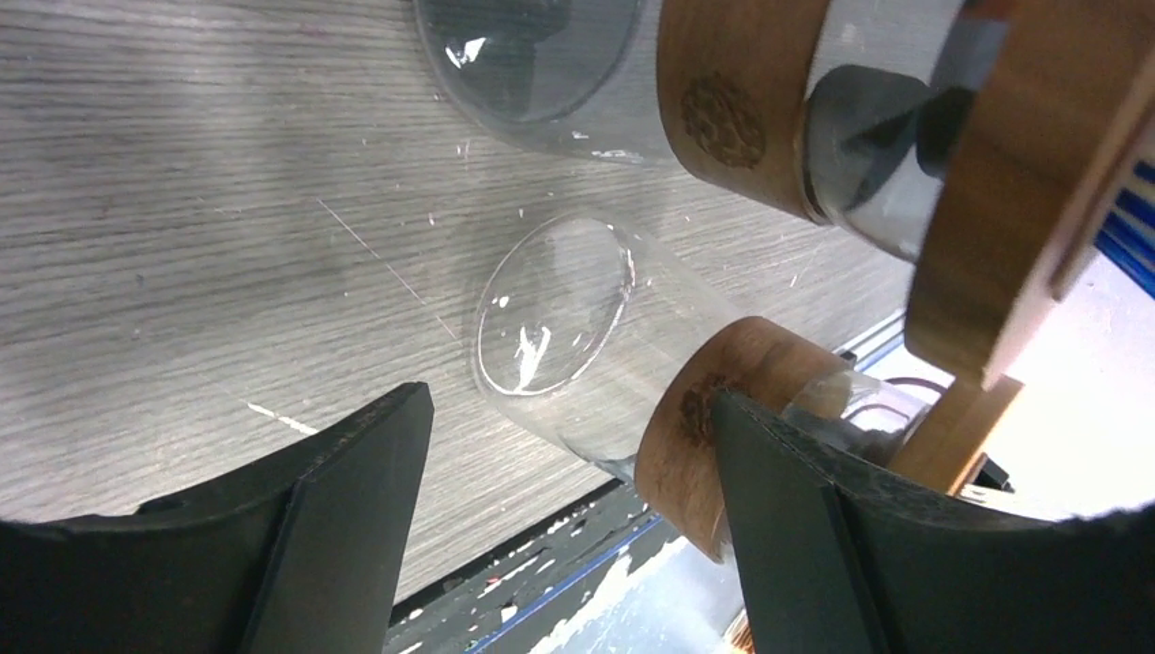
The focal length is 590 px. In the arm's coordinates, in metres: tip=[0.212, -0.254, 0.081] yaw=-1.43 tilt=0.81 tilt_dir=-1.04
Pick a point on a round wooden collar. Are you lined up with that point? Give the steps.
Round wooden collar: at (736, 44)
Where the gripper would land, going straight down: (422, 301)
Gap right in the picture ≈ 0.012 m
Gap up in the picture ≈ 0.084 m
Picture right, in the arm's axes = (cos(yaw), sin(yaw)) = (cos(-1.43), sin(-1.43)) = (0.140, -0.990)
Picture up, in the arm's axes = (-sin(yaw), cos(yaw)) = (0.990, 0.140)
Move = gap right × picture right + gap up × picture up = 0.012 × (0.140, -0.990) + 0.084 × (0.990, 0.140) = (0.085, 0.000) m
Goal = tip + move = (0.212, -0.254) + (0.085, 0.000) = (0.297, -0.254) m
Distance to move = √(0.085² + 0.000²) = 0.085 m
Lined up (within 0.02 m)? 0.085 ≥ 0.02, so no
